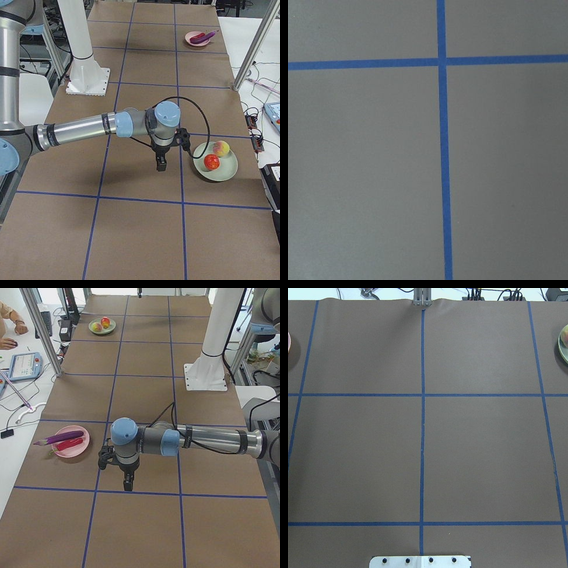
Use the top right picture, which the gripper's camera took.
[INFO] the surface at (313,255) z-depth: 0.357m
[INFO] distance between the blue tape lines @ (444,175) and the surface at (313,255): 0.199m
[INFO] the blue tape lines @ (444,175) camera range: 0.342m
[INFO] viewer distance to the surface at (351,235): 0.353m
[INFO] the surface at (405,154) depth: 0.344m
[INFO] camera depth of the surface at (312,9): 0.344m
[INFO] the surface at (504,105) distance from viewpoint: 0.334m
